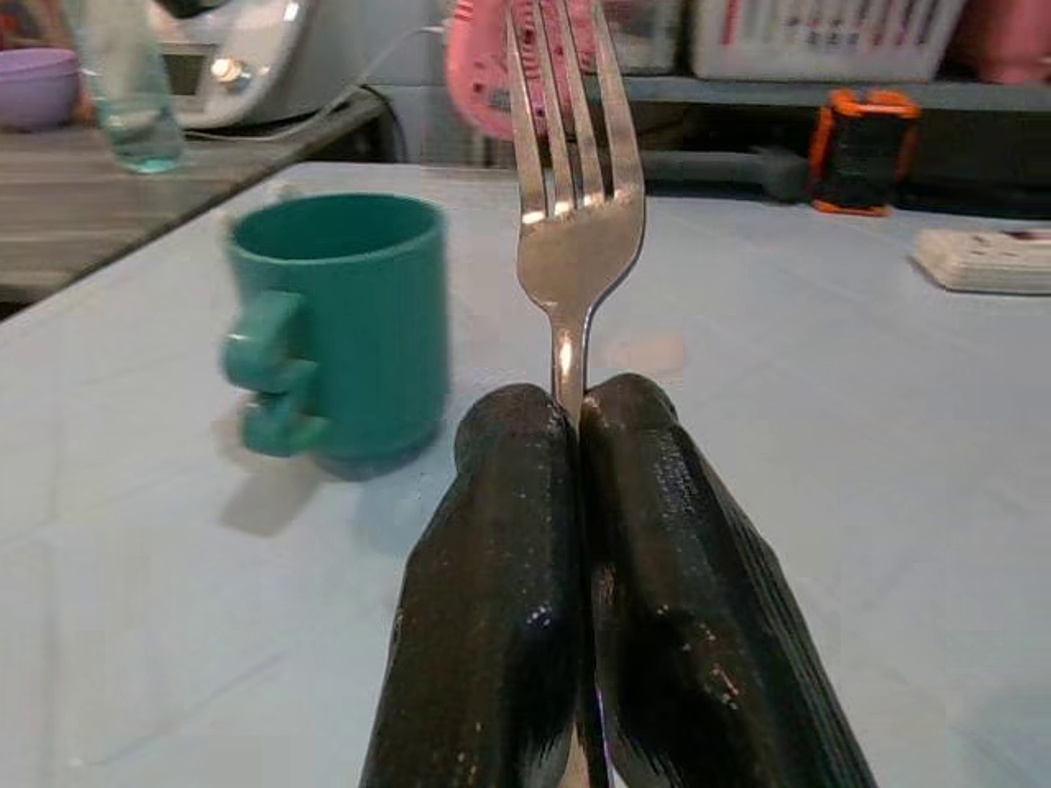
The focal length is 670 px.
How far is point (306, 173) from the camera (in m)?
0.67
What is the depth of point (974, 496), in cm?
25.5
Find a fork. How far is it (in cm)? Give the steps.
Position in the image: (582, 229)
Edge pixels: (521, 215), (644, 209)
Apparent size = sqrt((644 - 521)**2 + (215 - 209)**2) = 123 px
Actual size ~ 2.2 cm
Distance from the camera = focal length * actual size / apparent size = 670 * 2.2 / 123 = 12.0 cm
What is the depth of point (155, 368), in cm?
33.8
